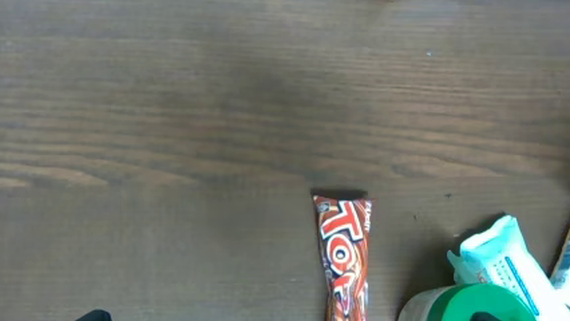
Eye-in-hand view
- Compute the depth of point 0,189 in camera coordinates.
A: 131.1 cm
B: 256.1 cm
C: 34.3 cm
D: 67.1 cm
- C
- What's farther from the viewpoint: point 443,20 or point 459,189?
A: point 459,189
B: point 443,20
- B
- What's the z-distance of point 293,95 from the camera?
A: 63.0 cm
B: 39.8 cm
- B
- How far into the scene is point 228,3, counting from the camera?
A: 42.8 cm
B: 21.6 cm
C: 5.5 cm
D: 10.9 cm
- A
